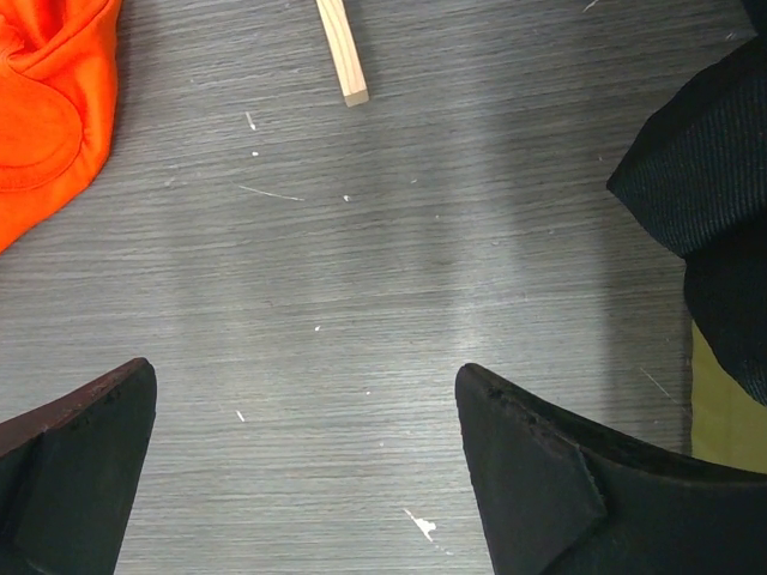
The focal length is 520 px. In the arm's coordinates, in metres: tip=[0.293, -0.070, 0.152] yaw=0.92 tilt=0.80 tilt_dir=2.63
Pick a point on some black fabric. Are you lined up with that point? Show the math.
Black fabric: pixel (738, 216)
Going straight down, the gripper lands at: (343, 302)
Offset right in the image ≈ 0.101 m
Offset up in the image ≈ 0.038 m
Image right, in the arm's axes = (cos(yaw), sin(yaw)) = (cos(0.92), sin(0.92)) = (0.606, 0.796)
Image up, in the arm's axes = (-sin(yaw), cos(yaw)) = (-0.796, 0.606)
Move = offset right * image right + offset up * image up = 0.101 * (0.606, 0.796) + 0.038 * (-0.796, 0.606) = (0.031, 0.103) m
Target = tip + move = (0.293, -0.070) + (0.031, 0.103) = (0.324, 0.033) m
Distance to move = sqrt(0.031^2 + 0.103^2) = 0.108 m
Lined up (within 0.02 m)? 0.108 >= 0.02, so no
